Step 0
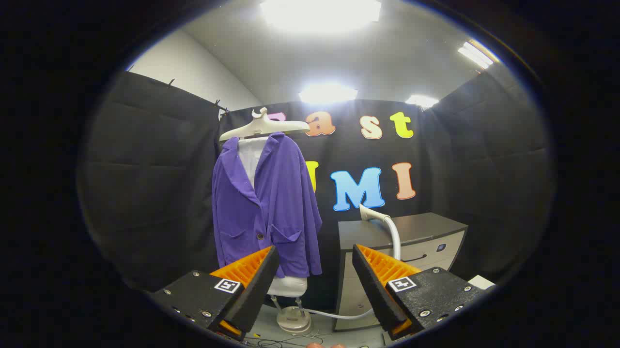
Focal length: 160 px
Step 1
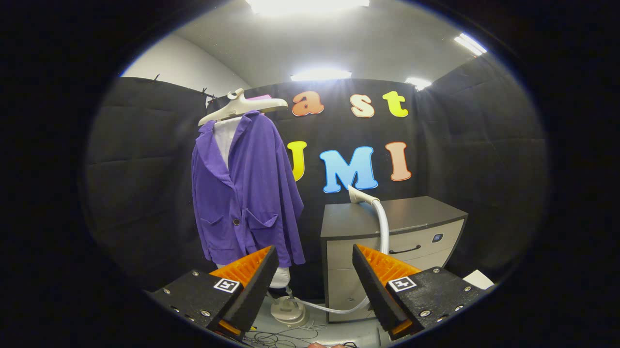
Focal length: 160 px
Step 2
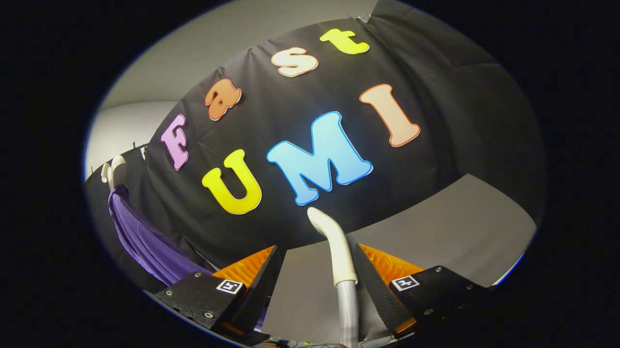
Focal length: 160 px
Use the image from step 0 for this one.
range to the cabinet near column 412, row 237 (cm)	42.5
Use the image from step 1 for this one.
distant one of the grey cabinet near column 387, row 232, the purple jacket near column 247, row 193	purple jacket
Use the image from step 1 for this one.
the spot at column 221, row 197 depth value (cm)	43.3
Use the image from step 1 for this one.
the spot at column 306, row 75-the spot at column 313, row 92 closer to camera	spot at column 313, row 92
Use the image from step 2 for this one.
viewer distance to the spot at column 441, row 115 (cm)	47.2
